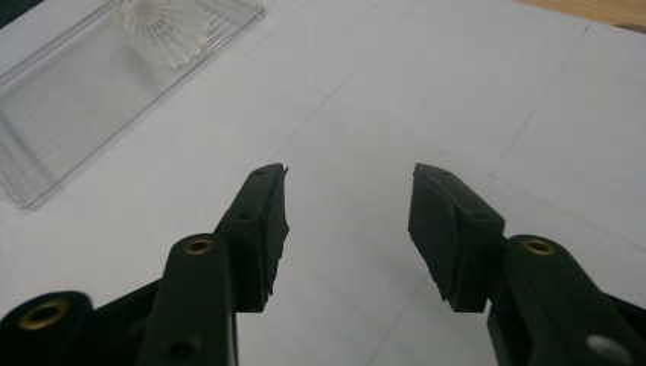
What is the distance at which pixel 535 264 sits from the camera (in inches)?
2.47

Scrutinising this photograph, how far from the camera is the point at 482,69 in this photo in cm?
23.1

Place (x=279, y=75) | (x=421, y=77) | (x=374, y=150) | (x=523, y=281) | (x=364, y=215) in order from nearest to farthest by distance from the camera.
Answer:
(x=523, y=281) < (x=364, y=215) < (x=374, y=150) < (x=421, y=77) < (x=279, y=75)

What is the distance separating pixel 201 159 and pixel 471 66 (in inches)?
7.95

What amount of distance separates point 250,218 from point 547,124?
20.5cm

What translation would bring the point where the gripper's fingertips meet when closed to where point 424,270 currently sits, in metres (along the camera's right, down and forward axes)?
(0.044, 0.039, 0.060)

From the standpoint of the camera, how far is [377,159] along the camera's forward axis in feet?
0.689

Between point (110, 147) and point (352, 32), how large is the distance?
0.696 feet

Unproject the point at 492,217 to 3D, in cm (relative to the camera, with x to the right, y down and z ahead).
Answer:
(3.7, 0.8, 7.3)

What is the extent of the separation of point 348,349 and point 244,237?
4.53 inches

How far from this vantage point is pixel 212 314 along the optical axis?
0.176 ft

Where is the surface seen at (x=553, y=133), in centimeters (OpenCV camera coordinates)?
(14.0, -3.0, 19.9)

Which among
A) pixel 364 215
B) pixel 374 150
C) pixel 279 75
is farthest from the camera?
pixel 279 75

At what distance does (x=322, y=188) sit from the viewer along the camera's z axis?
207 mm

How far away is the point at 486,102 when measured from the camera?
21.7cm

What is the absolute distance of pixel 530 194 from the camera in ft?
0.600

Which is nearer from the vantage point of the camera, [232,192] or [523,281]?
[523,281]

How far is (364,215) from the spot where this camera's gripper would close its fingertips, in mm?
83

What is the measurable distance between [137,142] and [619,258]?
0.307 meters

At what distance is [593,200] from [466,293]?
0.495ft

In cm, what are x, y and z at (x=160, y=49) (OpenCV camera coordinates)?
(-14.4, -11.8, 29.3)

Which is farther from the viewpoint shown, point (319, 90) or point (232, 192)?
point (319, 90)

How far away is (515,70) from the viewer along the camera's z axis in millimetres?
226

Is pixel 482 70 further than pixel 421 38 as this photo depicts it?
No

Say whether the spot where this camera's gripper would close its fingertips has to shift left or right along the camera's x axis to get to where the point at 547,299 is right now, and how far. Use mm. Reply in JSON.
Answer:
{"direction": "right", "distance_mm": 29}

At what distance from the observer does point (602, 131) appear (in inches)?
7.65

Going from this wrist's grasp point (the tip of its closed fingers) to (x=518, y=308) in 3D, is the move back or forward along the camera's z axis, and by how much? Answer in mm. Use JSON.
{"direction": "back", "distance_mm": 51}
